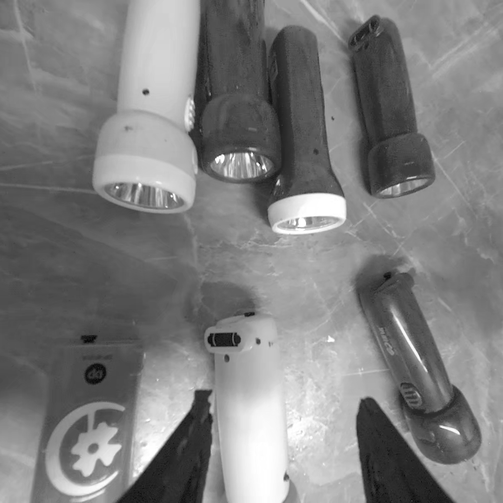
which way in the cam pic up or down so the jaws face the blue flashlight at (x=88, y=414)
down
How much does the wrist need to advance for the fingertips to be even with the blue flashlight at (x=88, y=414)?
around 12 millimeters
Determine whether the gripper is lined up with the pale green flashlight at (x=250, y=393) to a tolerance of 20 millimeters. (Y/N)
N
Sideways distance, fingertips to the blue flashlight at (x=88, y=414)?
82 millimeters left
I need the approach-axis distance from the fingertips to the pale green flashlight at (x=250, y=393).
around 34 millimeters
